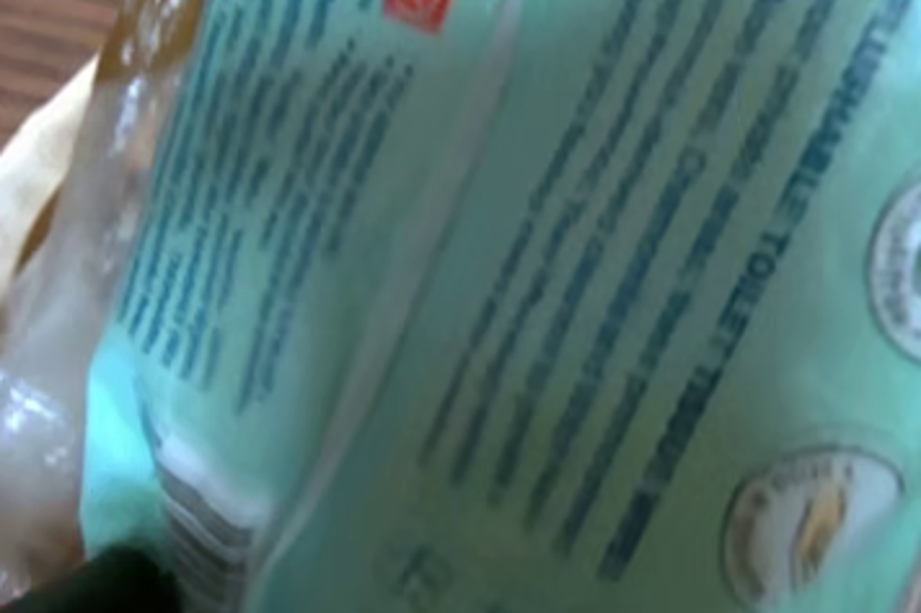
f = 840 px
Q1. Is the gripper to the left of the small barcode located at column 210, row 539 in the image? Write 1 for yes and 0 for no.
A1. 0

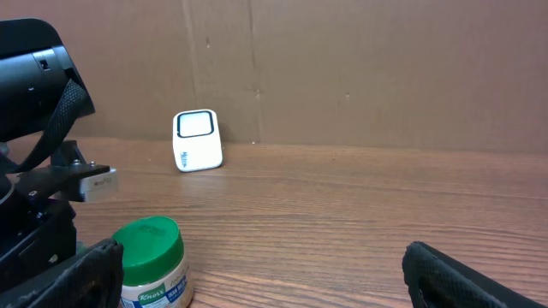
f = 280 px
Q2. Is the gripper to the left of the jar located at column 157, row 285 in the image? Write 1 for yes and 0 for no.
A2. 0

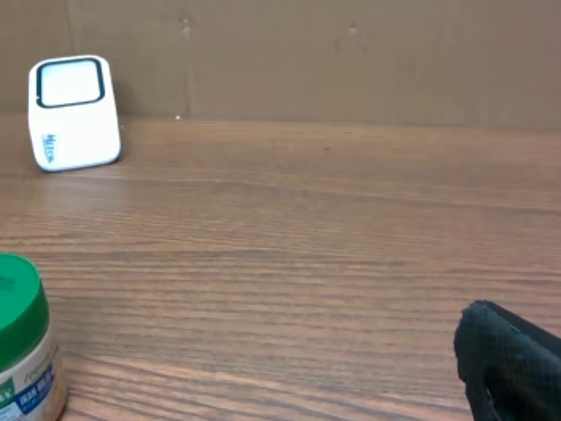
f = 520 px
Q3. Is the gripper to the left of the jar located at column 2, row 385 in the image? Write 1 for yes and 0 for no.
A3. 0

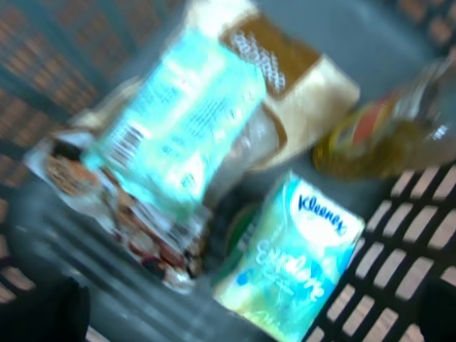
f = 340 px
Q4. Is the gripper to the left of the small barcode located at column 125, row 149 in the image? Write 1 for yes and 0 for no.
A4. 0

